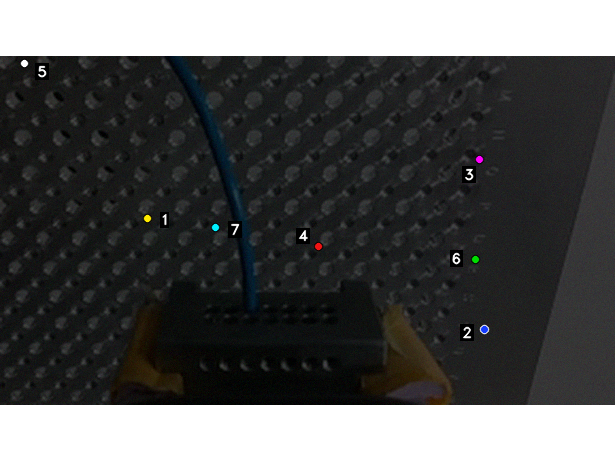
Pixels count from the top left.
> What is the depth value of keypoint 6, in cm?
37.0
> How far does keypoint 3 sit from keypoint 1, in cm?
18.0
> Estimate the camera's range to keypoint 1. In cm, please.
35.0
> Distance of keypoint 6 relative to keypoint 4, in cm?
8.9
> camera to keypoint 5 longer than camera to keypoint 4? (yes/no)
no
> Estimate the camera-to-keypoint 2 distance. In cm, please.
39.4
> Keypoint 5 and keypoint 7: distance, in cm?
12.8
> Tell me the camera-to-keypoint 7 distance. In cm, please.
35.4
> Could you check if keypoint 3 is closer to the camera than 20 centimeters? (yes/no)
no
